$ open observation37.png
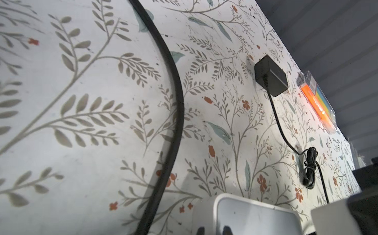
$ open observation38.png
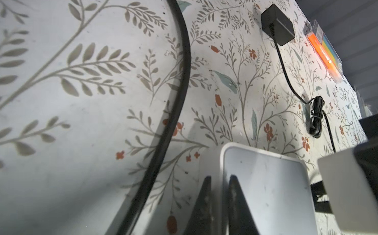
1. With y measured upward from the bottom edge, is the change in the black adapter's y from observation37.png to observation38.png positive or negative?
Positive
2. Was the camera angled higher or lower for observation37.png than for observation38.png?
Higher
